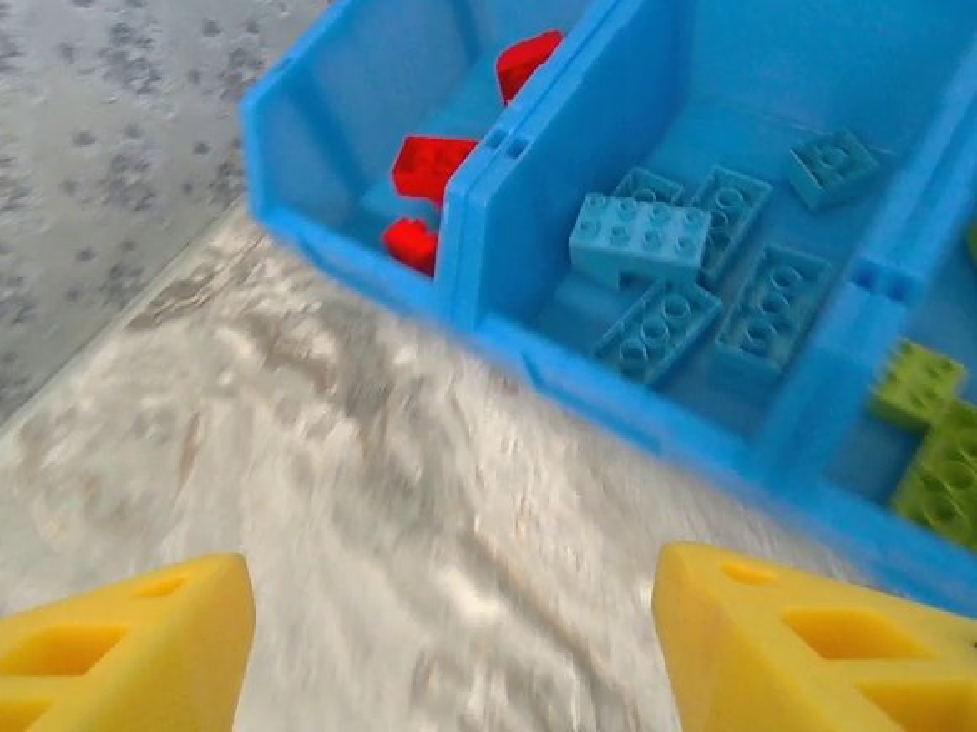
> Estimate how far the green lego near (922, 380) sits to the left or right of the gripper tips.
a) right by 20.7 centimetres
b) left by 20.7 centimetres
a
> how much do we shift the wrist sideways to center the fingers on the light blue rectangular plastic brick near (627, 238)
a) left by 8.9 centimetres
b) right by 8.9 centimetres
b
> Determine the left-right offset of the blue lego near (830, 167) from the fingertips.
a) right by 20.1 centimetres
b) left by 20.1 centimetres
a
> Give me the fingertip distance to the red lego near (430, 159).
a) 11.3 centimetres
b) 6.8 centimetres
c) 18.9 centimetres
d) 31.5 centimetres
d
> In the wrist cam, what up/down offset separates the end effector's pointing axis from the blue lego near (830, 167)?
up by 0.5 centimetres
